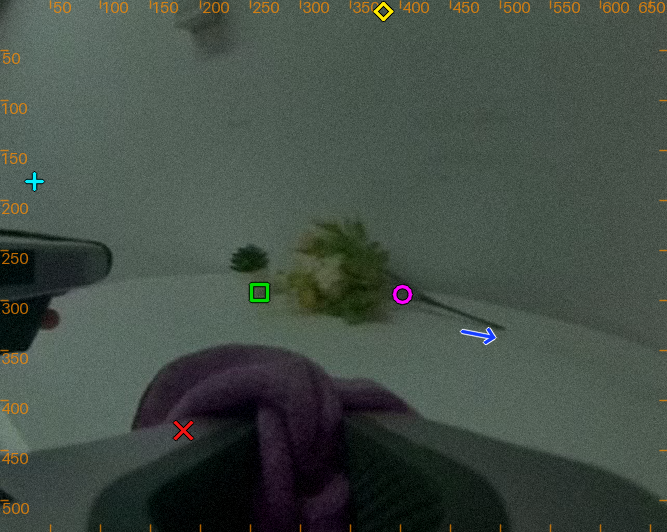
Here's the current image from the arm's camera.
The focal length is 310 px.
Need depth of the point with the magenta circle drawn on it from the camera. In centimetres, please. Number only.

49.0

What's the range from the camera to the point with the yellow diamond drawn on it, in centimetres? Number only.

39.6

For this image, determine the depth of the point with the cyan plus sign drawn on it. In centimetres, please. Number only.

102.0

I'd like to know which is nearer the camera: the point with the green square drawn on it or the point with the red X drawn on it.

point with the red X drawn on it

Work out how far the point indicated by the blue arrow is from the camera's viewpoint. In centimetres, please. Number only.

36.4

